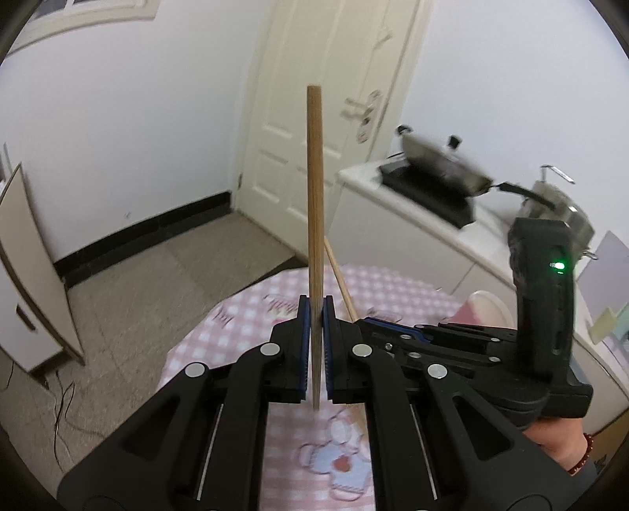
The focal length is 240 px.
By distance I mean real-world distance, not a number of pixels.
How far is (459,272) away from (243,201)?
1.474 metres

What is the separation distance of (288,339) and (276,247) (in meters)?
1.440

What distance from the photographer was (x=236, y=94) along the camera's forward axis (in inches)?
49.05

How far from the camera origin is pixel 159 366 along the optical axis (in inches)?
28.54

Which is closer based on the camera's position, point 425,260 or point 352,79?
point 425,260

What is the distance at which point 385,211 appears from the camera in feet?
1.830

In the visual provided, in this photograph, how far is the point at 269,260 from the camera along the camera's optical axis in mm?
1394

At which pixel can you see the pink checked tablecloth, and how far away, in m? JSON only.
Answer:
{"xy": [244, 326], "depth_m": 0.276}

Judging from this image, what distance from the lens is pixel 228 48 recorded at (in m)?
0.984

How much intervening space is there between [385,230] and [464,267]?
21.3 cm

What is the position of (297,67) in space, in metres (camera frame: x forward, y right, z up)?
(1.019, -0.101, 0.904)

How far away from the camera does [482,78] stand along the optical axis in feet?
1.956

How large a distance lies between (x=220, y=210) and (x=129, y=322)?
1.029 meters

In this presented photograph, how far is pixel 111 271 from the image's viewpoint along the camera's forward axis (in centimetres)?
96.7

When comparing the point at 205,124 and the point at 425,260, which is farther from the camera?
the point at 205,124

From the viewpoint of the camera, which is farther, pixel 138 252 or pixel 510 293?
pixel 138 252

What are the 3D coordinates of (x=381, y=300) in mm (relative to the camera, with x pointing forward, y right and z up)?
(369, 103, -91)

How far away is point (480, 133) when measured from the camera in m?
0.703
